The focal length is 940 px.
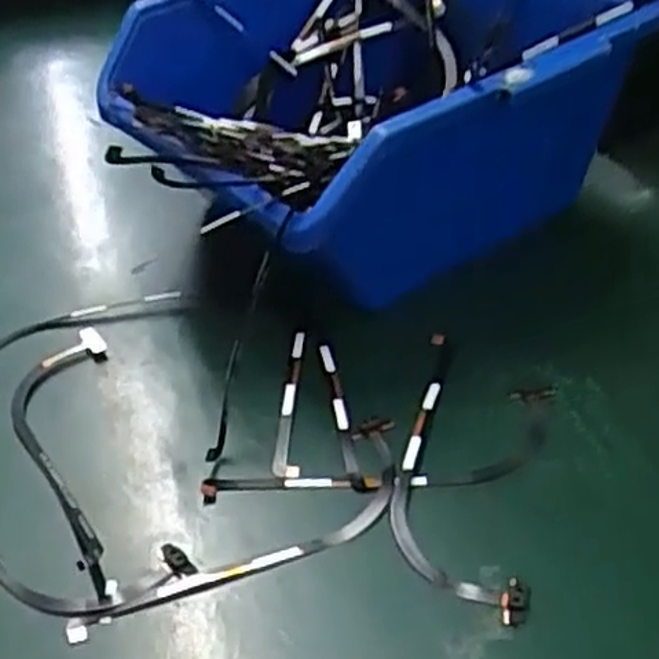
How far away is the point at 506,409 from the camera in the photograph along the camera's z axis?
231 mm

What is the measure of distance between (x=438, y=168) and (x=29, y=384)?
0.118m

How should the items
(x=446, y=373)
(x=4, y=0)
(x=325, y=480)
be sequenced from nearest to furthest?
1. (x=325, y=480)
2. (x=446, y=373)
3. (x=4, y=0)

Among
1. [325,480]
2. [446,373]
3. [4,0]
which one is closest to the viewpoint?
[325,480]

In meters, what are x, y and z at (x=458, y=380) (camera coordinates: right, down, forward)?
(0.032, 0.013, 0.239)

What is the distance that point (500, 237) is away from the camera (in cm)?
27.5

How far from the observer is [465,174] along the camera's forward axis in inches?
9.48

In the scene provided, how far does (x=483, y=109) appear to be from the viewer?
227 mm

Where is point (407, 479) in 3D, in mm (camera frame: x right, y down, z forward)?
(18, 34, 212)

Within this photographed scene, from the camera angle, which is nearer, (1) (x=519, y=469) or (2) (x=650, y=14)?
(1) (x=519, y=469)

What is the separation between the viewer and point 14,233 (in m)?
0.300

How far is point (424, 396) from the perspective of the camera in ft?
0.756

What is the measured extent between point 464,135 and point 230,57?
0.351 feet

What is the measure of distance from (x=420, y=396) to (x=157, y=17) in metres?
0.143

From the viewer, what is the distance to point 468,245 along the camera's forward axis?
269 millimetres

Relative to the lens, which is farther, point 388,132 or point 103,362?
point 103,362

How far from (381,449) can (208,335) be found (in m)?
0.068

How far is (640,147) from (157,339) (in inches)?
6.53

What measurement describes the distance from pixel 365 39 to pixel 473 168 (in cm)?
9.1

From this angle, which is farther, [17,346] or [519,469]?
[17,346]

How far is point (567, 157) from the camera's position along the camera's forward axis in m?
0.268

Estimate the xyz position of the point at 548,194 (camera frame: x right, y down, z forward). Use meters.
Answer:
(0.061, -0.038, 0.275)

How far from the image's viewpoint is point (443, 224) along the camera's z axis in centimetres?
25.3
